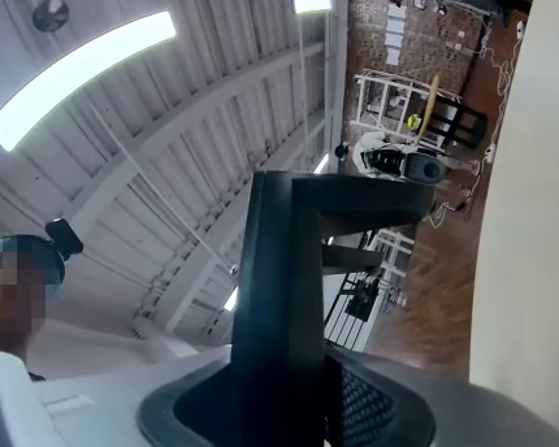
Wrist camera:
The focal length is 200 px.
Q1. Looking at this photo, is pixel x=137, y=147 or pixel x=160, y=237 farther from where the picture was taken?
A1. pixel x=160, y=237

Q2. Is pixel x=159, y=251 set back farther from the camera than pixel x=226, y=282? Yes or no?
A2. no

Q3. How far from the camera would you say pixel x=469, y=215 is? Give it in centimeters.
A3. 152

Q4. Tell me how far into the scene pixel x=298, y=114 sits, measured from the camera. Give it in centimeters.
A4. 387

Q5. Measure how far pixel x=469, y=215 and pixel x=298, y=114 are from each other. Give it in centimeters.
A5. 353

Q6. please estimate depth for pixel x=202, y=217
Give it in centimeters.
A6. 262

